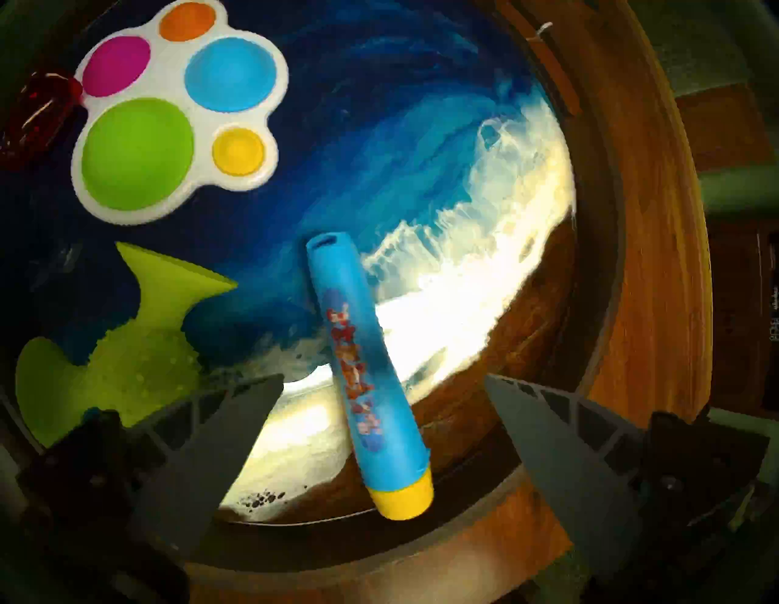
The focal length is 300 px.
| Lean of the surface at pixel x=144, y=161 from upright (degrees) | 75° |
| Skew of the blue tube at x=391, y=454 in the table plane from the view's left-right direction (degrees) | 78° |
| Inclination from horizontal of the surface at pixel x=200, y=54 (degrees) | 9° |
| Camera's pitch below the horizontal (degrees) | 70° |
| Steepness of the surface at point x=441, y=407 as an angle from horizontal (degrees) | 0° |
